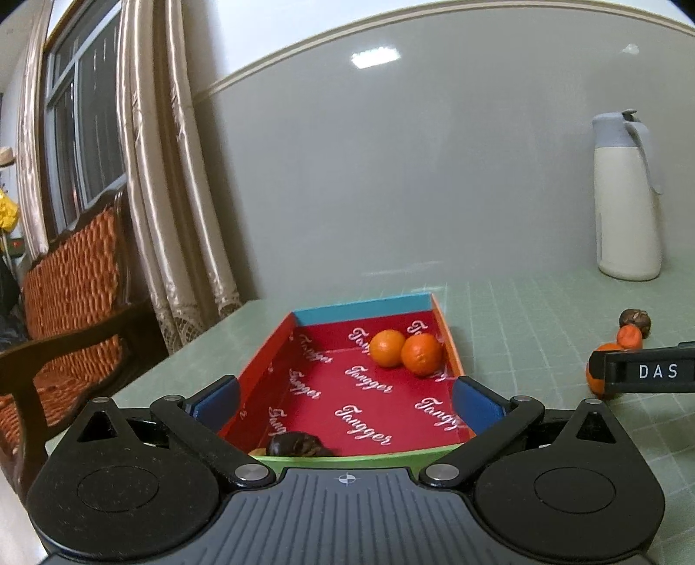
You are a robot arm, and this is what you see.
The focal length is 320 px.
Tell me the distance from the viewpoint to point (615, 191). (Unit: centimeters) 33.7 centimeters.
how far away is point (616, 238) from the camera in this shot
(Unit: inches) Depth: 14.2 inches.
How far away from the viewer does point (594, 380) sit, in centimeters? Depth: 19.4 centimeters.
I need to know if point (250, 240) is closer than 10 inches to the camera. no
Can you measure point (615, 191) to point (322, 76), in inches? The distance is about 22.4 inches.
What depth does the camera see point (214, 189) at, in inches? Estimated at 28.0 inches.
